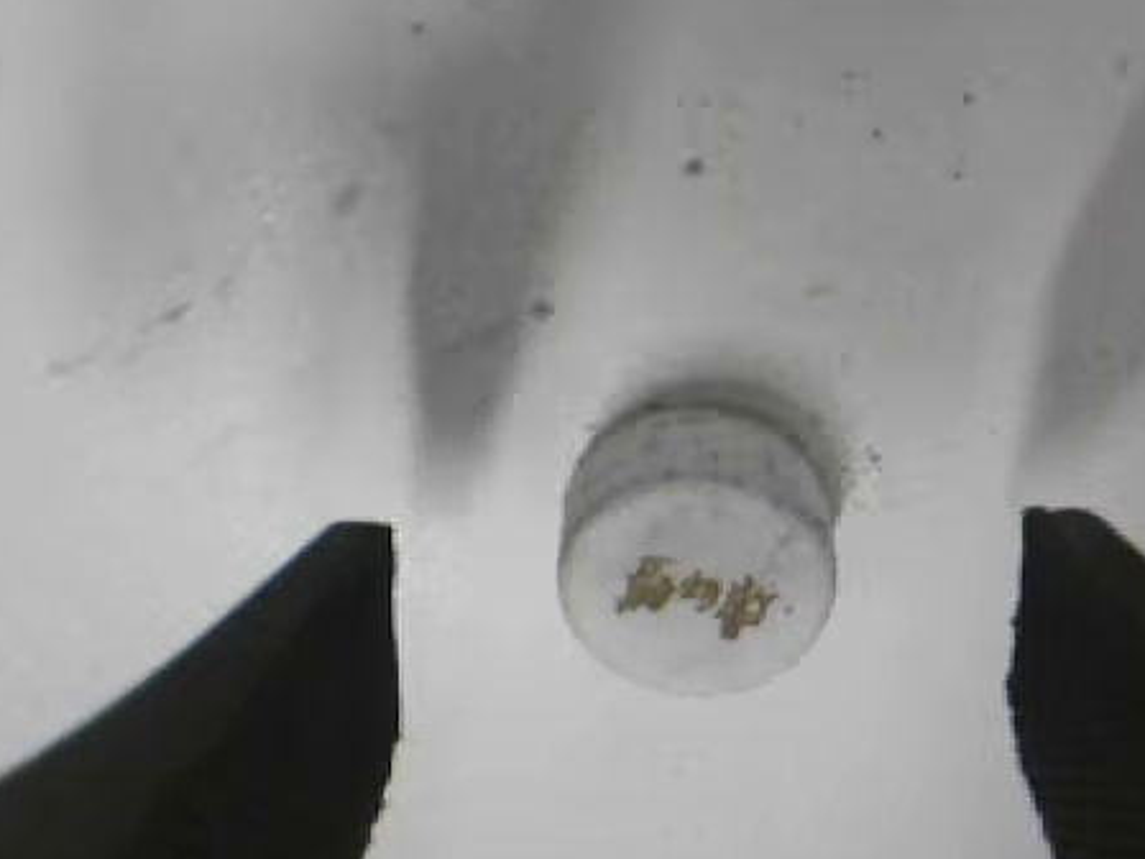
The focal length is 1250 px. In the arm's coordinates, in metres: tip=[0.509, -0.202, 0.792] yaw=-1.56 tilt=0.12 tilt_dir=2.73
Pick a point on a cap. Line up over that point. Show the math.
Cap: at (696, 550)
Spot straight below the gripper: (712, 598)
Error right in the image ≈ -0.002 m
Error up in the image ≈ 0.006 m
Image right, in the arm's axes = (cos(yaw), sin(yaw)) = (cos(-1.56), sin(-1.56)) = (0.011, -1.000)
Image up, in the arm's axes = (-sin(yaw), cos(yaw)) = (1.000, 0.011)
Move = error right × image right + error up × image up = -0.002 × (0.011, -1.000) + 0.006 × (1.000, 0.011) = (0.006, 0.002) m
Goal = tip + move = (0.509, -0.202) + (0.006, 0.002) = (0.515, -0.200) m
Length of the move = √(0.006² + 0.002²) = 0.006 m
Lined up to begin with (within 0.02 m)? 0.006 < 0.02, so yes
